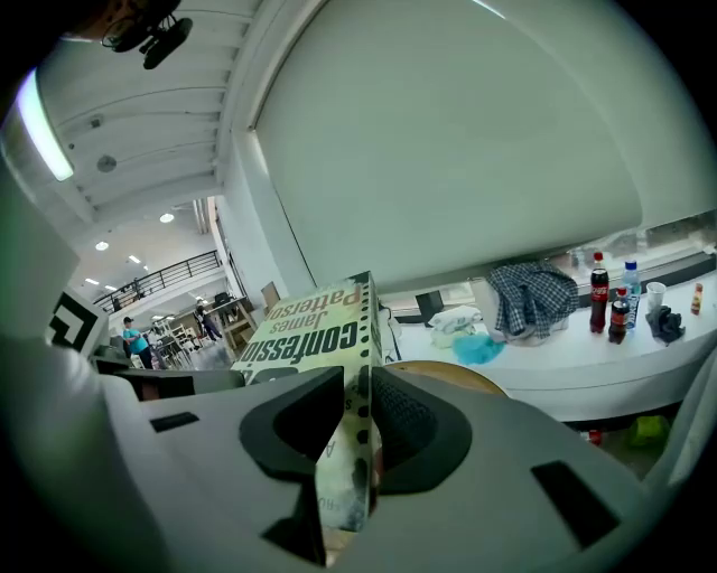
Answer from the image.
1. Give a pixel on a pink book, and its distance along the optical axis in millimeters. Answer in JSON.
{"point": null, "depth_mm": null}
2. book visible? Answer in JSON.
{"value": true}
